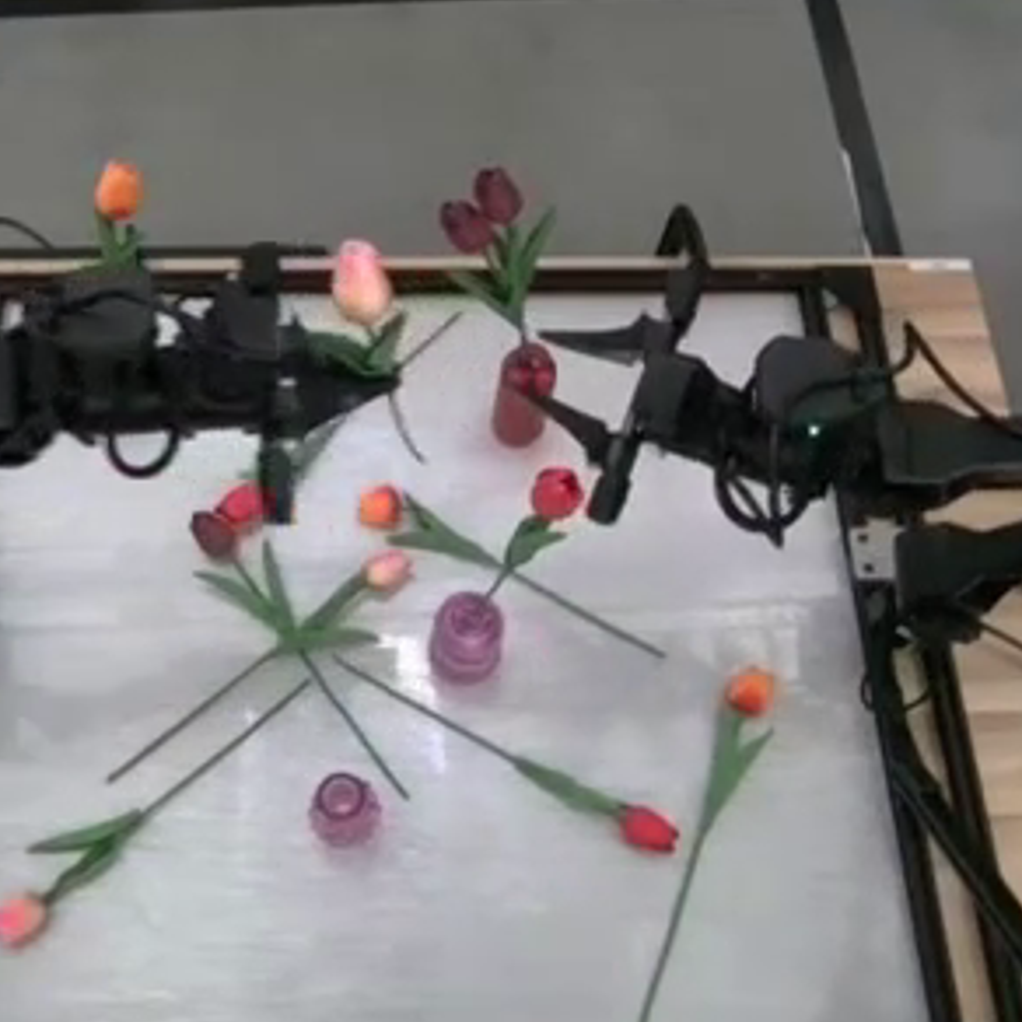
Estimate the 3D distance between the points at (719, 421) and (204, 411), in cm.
34.0
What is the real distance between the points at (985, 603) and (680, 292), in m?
0.385
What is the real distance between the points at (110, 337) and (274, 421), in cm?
12.7
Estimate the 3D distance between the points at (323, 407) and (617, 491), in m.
0.206
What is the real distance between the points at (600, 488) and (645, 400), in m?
0.076
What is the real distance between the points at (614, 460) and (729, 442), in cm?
8.0
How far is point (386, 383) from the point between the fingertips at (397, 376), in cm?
1.1
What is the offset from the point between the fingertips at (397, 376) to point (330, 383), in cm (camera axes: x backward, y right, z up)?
2.2, -4.3, -0.6
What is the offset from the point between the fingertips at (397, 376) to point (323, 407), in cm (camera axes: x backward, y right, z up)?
0.3, -4.9, -2.1
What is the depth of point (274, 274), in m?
0.730
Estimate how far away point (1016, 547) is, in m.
0.855
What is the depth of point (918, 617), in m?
0.911
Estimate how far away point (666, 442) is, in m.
0.708
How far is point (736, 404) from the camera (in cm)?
74.9
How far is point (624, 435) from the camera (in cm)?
78.4
